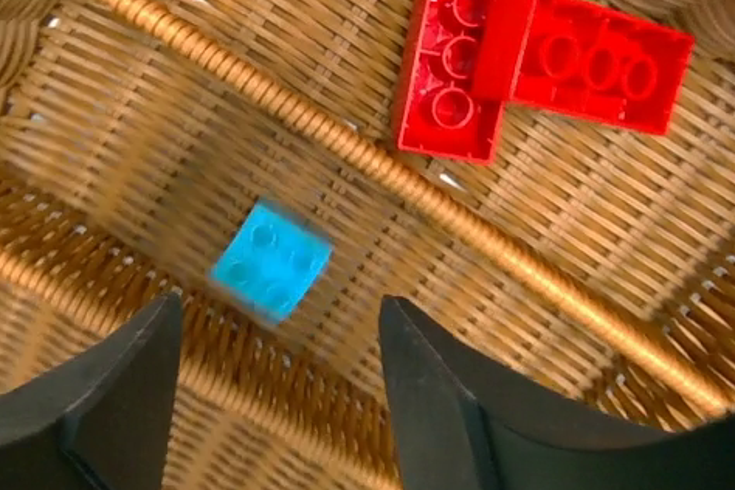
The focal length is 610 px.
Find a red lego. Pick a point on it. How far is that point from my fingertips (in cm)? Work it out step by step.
Where the fingertips would meet: pixel (278, 308), depth ≈ 14.9 cm
Red lego: pixel (563, 53), depth ≈ 17.7 cm
Forward = object depth - fingertip depth = 17.7 - 14.9 = 2.8 cm
Right of the fingertips ≈ 8.3 cm
Down from the fingertips ≈ -7.0 cm
Distance = √(forward² + right² + down²) = √(2.8² + 8.3² + (-7.0)²) = 11.2 cm
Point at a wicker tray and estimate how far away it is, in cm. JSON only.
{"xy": [64, 143], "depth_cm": 23.1}
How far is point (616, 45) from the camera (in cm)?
18.2
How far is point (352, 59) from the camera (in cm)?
21.6
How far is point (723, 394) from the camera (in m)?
0.185
